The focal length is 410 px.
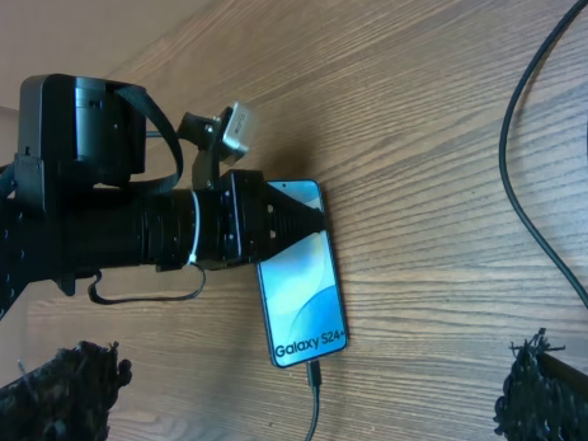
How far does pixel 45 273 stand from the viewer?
0.808 ft

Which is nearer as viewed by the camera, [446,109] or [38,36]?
[446,109]

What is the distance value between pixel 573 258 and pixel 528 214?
0.137ft

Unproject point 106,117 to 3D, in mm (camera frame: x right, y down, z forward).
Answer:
(-115, -64, 259)

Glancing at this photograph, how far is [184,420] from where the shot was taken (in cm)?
52.2

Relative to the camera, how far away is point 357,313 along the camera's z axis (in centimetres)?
37.5

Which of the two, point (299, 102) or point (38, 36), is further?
point (38, 36)

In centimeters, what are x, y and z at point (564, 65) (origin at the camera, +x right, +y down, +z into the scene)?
(19.4, -11.1, 28.1)

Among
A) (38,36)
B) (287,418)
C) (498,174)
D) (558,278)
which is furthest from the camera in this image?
(38,36)

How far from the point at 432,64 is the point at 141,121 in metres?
0.240

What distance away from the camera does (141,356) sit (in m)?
0.593

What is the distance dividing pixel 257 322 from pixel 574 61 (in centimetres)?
37.1

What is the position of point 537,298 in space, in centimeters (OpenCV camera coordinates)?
(17.3, 5.5, 28.2)

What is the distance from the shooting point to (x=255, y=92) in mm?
484

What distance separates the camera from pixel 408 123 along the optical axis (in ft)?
1.169

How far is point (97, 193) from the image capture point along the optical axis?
27.9cm

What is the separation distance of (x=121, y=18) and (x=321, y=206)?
432 millimetres

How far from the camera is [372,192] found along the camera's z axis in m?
0.374

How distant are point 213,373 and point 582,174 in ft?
1.391

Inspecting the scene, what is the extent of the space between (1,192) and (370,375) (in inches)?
12.14

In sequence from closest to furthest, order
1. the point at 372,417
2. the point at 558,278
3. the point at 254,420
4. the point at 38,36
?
the point at 558,278
the point at 372,417
the point at 254,420
the point at 38,36

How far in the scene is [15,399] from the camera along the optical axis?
67 mm

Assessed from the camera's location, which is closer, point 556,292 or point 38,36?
point 556,292
